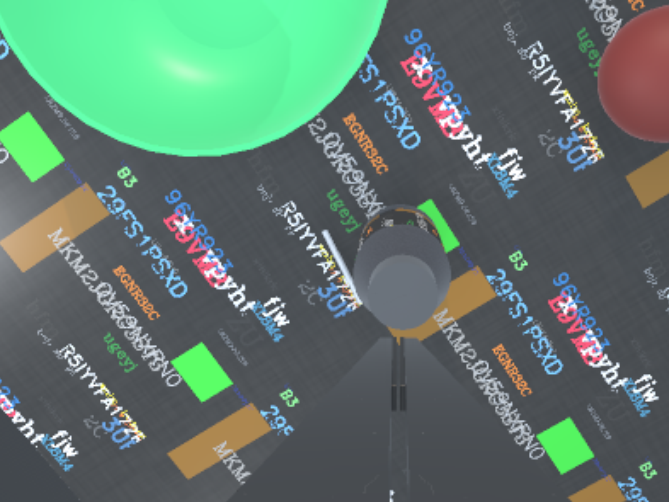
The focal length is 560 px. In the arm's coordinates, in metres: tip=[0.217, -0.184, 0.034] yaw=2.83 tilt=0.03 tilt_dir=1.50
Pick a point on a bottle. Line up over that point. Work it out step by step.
Bottle: pixel (400, 268)
Where the gripper would land: (396, 268)
Gap right in the picture ≈ 0.002 m
Gap up in the picture ≈ 0.001 m
Picture right, in the arm's axes = (cos(yaw), sin(yaw)) = (cos(2.83), sin(2.83)) = (-0.952, 0.307)
Picture up, in the arm's axes = (-sin(yaw), cos(yaw)) = (-0.307, -0.952)
Move = gap right * picture right + gap up * picture up = 0.002 * (-0.952, 0.307) + 0.001 * (-0.307, -0.952) = (-0.002, 0.000) m
Target = tip + move = (0.217, -0.184) + (-0.002, 0.000) = (0.215, -0.184) m
Length of the move = sqrt((-0.002)^2 + 0.000^2) = 0.002 m
Lined up already (within 0.02 m)? 0.002 < 0.02, so yes
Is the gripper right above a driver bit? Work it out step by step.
Driver bit: pixel (341, 264)
Where the gripper would land: (396, 268)
Gap right in the picture ≈ -0.032 m
Gap up in the picture ≈ -0.024 m
Picture right, in the arm's axes = (cos(yaw), sin(yaw)) = (cos(2.83), sin(2.83)) = (-0.952, 0.307)
Picture up, in the arm's axes = (-sin(yaw), cos(yaw)) = (-0.307, -0.952)
Move = gap right * picture right + gap up * picture up = -0.032 * (-0.952, 0.307) + (-0.024) * (-0.307, -0.952) = (0.038, 0.013) m
Target = tip + move = (0.217, -0.184) + (0.038, 0.013) = (0.255, -0.171) m
Length of the move = sqrt(0.038^2 + 0.013^2) = 0.040 m
Lined up (within 0.02 m)? 0.040 >= 0.02, so no
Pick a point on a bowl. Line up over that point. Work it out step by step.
Bowl: pixel (188, 5)
Where the gripper would land: (396, 268)
Gap right in the picture ≈ -0.111 m
Gap up in the picture ≈ 0.122 m
Picture right, in the arm's axes = (cos(yaw), sin(yaw)) = (cos(2.83), sin(2.83)) = (-0.952, 0.307)
Picture up, in the arm's axes = (-sin(yaw), cos(yaw)) = (-0.307, -0.952)
Move = gap right * picture right + gap up * picture up = -0.111 * (-0.952, 0.307) + 0.122 * (-0.307, -0.952) = (0.068, -0.150) m
Target = tip + move = (0.217, -0.184) + (0.068, -0.150) = (0.285, -0.334) m
Length of the move = sqrt(0.068^2 + (-0.150)^2) = 0.165 m
Lined up already (within 0.02 m)? 0.165 >= 0.02, so no
